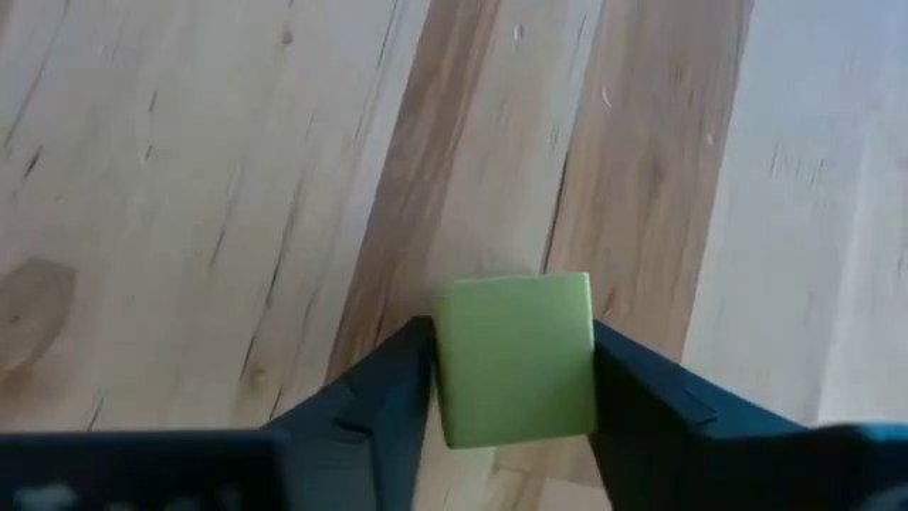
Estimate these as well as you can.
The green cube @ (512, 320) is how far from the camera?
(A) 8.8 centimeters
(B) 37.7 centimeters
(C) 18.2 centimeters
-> A
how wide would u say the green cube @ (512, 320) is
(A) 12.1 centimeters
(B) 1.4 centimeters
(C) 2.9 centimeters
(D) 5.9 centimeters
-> C
